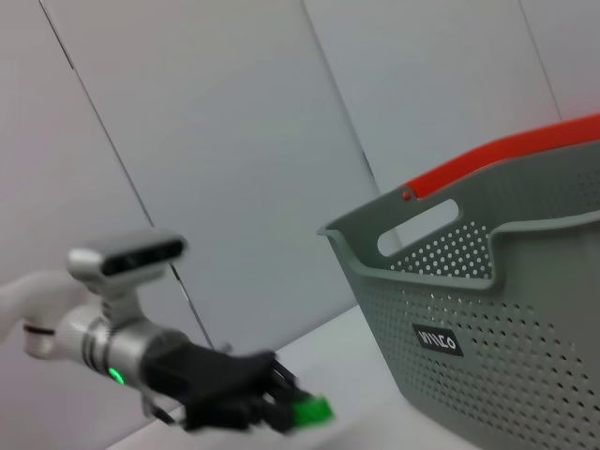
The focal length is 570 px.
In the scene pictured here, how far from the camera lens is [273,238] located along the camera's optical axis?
91.4 cm

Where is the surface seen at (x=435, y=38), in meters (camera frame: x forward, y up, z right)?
(0.735, 0.241, 0.166)

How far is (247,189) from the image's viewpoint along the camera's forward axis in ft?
2.95

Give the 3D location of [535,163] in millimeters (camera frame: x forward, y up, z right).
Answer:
(609, 67, 244)

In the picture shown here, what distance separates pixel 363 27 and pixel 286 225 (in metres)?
0.32

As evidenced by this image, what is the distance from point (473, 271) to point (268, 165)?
38.9 cm

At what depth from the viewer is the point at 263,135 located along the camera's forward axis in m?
0.90

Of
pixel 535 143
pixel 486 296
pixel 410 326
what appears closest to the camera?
pixel 486 296

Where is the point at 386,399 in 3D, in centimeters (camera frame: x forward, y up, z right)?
(60.2, -18.3, 8.5)

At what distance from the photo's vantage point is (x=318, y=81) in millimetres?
927

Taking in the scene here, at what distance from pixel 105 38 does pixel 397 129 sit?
44.6cm

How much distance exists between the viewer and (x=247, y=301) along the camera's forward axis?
2.965ft

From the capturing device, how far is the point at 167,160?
86.0cm

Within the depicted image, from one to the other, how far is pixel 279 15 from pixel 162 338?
23.40 inches

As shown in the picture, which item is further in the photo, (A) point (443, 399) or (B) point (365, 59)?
(B) point (365, 59)

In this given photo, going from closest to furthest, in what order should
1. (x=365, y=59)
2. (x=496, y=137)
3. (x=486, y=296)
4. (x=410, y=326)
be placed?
1. (x=486, y=296)
2. (x=410, y=326)
3. (x=496, y=137)
4. (x=365, y=59)

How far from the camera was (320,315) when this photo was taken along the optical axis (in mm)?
939

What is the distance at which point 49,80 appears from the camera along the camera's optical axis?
807 millimetres

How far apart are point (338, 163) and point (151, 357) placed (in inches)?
21.15

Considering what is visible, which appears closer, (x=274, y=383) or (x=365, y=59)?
(x=274, y=383)

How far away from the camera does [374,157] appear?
0.94m

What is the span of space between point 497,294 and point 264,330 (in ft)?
2.00
